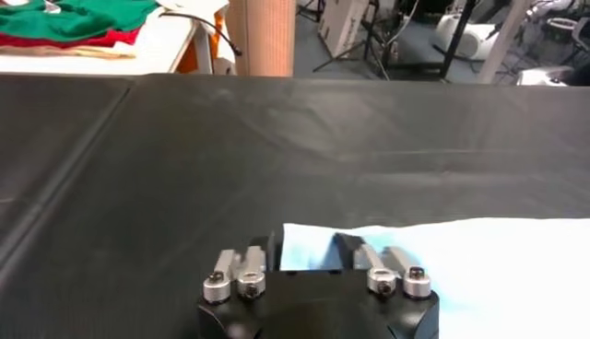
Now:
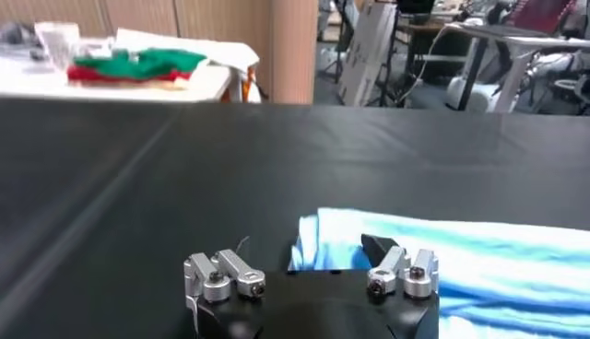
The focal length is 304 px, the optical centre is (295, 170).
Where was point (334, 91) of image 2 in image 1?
[315, 31]
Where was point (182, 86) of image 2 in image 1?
[126, 52]
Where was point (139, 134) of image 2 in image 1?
[64, 137]
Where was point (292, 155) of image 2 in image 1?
[275, 164]
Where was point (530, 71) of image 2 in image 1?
[530, 11]
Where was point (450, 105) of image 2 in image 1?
[438, 47]
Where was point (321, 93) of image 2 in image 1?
[301, 34]
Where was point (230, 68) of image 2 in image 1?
[192, 19]
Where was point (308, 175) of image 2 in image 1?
[297, 200]
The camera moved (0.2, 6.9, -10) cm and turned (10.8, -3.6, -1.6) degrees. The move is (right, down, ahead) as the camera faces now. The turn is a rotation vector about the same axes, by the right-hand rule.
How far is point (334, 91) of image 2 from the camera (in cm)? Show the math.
In image 1: (315, 31)
Lens distortion: small
Corrected for the turn = (315, 31) rotated by (-10.8, 3.6, 1.6) degrees = (335, 96)
Parallax in y = 96 - 91 = 5 px, too small to triangulate
Depth ~ 323.0 cm
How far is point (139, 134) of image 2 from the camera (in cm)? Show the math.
In image 1: (64, 137)
Lens distortion: small
Corrected for the turn = (64, 137) rotated by (-10.8, 3.6, 1.6) degrees = (94, 189)
Parallax in y = 189 - 134 = 55 px
Pixels from centre = 189 - 170 = 19 px
Depth = (focal length * move down - pixels from centre * move ahead) / parallax = (304 * 6.9 - 19 * (-10)) / 55 = (2097.6 - (-190)) / 55 = 2287.6 / 55 = 41.6 cm
